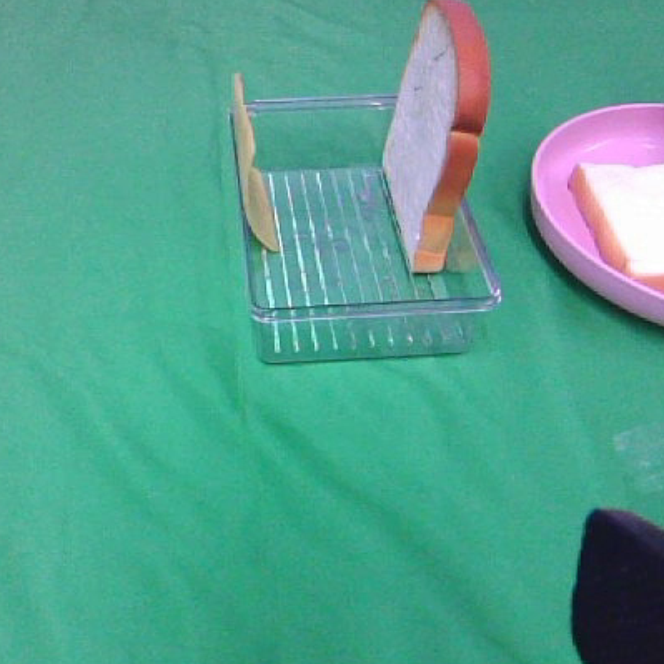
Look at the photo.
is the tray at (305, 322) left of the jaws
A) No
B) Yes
A

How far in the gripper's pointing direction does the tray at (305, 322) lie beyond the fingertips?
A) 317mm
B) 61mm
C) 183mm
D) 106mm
A

